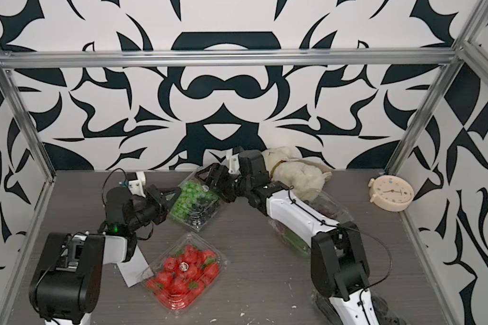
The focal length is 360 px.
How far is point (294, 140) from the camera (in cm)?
118.0
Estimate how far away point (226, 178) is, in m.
0.947
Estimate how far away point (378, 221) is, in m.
1.128
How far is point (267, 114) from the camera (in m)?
1.114
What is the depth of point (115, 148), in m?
1.194
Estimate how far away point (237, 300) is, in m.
0.941
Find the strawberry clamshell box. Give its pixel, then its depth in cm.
(193, 268), 91.4 cm
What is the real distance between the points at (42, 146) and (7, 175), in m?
0.184
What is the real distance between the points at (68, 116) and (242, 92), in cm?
53.2
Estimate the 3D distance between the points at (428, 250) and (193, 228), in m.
0.715
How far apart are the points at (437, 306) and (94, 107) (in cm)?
111.1
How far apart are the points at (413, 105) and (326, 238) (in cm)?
67.7
